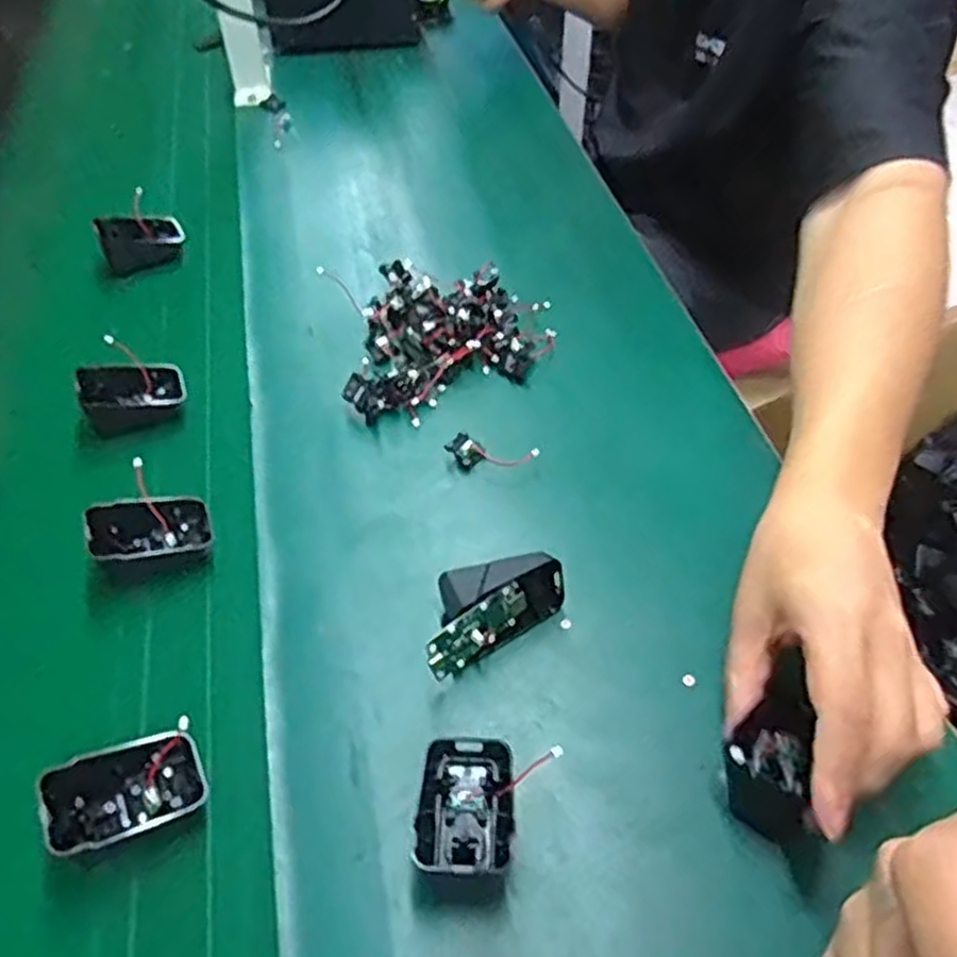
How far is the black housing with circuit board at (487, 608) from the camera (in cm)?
44.8
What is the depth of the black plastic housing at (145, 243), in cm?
70.6
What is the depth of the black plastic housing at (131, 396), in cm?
57.1
